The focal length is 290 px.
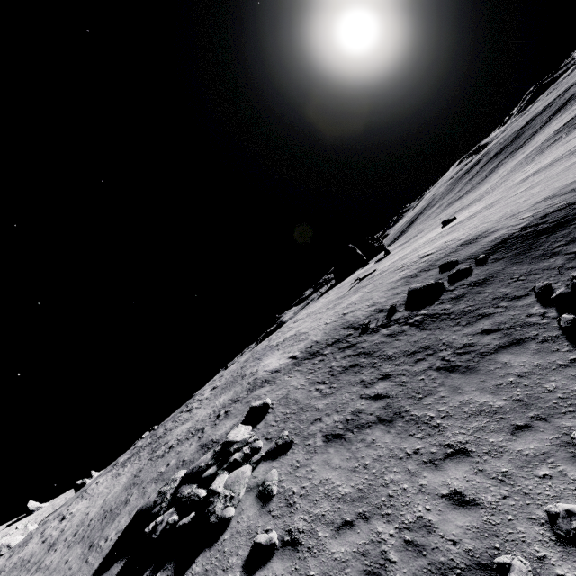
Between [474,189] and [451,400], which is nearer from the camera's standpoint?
[451,400]

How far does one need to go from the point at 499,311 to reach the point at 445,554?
7940mm

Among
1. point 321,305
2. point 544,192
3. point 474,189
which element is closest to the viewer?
point 544,192

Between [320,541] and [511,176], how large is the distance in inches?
2002

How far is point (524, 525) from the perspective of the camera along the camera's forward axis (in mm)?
4570

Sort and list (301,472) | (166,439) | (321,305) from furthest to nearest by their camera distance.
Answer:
(321,305) → (166,439) → (301,472)

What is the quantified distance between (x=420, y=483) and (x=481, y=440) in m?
1.62

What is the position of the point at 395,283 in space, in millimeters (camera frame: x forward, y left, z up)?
(19469, -7270, 274)

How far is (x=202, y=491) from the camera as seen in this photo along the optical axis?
9508 mm

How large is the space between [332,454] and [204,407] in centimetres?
1787

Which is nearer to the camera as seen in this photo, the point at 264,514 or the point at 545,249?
the point at 264,514

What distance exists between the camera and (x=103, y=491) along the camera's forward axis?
59.6 feet

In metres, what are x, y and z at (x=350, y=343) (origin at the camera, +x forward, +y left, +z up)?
(15.14, -3.29, -2.91)

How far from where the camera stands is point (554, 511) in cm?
446

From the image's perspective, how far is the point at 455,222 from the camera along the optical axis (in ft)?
107

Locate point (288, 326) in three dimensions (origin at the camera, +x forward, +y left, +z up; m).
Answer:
(38.56, -0.06, -5.12)

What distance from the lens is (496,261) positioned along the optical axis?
530 inches

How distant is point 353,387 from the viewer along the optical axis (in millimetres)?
11023

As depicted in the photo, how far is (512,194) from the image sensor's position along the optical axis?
24.7m

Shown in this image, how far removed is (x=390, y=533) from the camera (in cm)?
557

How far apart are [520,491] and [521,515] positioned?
1.36 ft

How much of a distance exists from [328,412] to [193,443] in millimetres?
8838
